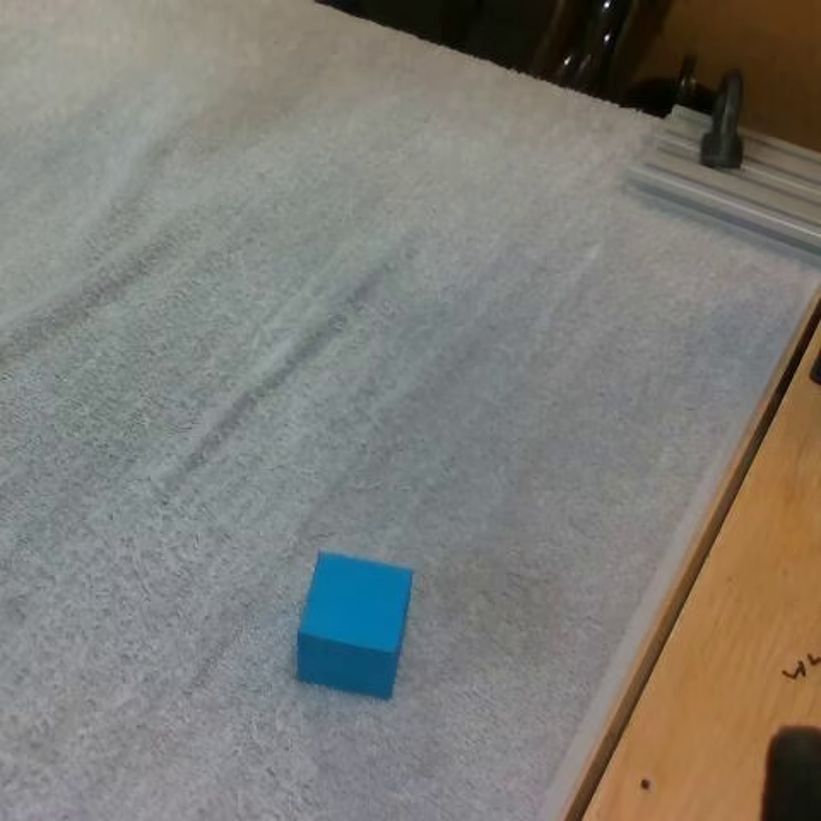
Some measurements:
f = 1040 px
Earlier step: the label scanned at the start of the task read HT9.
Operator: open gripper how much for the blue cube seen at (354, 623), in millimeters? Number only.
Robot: 31
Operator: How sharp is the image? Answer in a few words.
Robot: Slightly soft and grainy
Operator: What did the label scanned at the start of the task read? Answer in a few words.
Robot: It read HT9
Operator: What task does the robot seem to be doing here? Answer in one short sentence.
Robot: It seems to be getting ready to pick up a block from the cloth-covered table.
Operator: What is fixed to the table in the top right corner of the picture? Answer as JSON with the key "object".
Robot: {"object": "metal rail with a dark fastener on it"}
